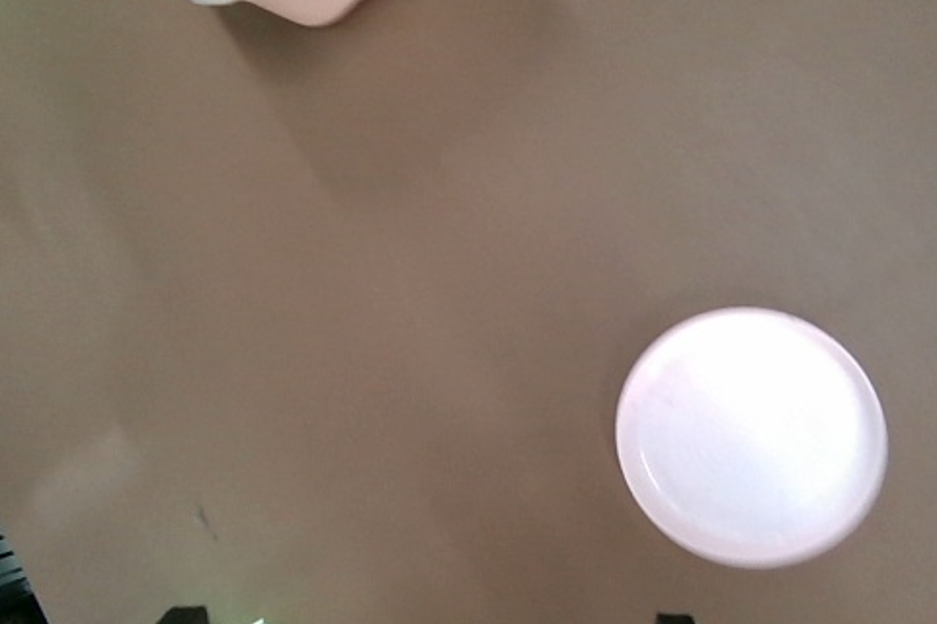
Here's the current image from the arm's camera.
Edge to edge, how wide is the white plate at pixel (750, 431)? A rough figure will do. 184 millimetres
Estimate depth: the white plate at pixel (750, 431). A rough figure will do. 554 millimetres
